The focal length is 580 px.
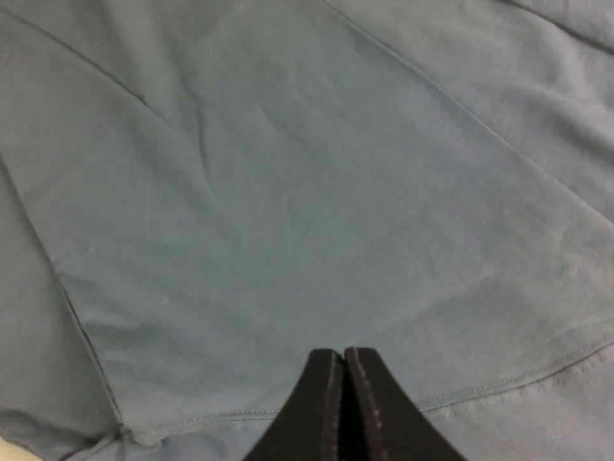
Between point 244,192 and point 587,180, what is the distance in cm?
16.4

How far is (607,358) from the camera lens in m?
0.251

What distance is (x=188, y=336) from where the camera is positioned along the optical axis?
27.0 centimetres

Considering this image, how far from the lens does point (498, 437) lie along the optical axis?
0.249 metres

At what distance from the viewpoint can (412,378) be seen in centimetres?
25.6

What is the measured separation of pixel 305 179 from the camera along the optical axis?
28.5cm

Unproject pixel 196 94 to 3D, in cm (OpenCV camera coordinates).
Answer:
(-5.7, -7.0, 30.4)

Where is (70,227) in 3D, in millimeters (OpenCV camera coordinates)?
(-117, -1, 292)

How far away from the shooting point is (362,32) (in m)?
0.304

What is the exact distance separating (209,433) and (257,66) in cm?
18.2

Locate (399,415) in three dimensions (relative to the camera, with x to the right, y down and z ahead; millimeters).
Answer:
(14, 28, 87)

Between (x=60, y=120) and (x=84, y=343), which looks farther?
(x=60, y=120)

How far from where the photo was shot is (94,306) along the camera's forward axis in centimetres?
27.9

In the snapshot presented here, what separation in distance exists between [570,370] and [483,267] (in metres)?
0.058

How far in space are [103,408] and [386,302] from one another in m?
0.139

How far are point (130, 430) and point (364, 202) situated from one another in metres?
0.151

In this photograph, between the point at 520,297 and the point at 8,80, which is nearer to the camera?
the point at 520,297

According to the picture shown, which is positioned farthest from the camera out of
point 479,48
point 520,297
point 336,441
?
point 479,48

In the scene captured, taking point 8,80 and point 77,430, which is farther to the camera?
point 8,80

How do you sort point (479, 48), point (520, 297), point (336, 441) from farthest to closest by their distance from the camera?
point (479, 48), point (520, 297), point (336, 441)

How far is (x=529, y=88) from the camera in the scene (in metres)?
0.288

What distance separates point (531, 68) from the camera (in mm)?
291

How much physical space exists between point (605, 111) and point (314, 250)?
6.17 inches
